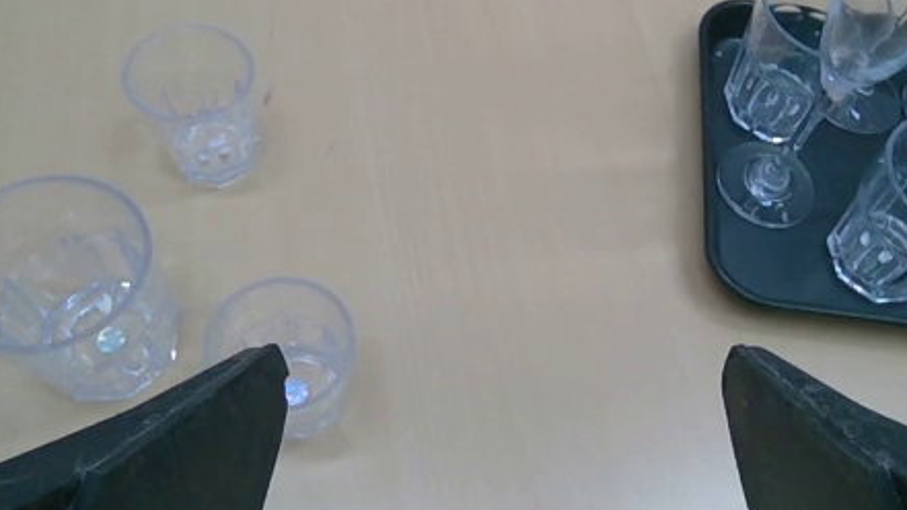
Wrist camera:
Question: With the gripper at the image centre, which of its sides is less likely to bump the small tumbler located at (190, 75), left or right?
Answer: right

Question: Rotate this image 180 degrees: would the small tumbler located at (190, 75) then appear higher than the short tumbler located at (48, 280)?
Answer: no

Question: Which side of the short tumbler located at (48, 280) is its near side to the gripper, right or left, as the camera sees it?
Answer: right

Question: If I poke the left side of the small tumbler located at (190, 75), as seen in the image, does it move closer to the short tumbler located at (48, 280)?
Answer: no

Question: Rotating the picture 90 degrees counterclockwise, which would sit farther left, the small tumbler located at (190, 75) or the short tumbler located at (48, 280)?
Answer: the small tumbler

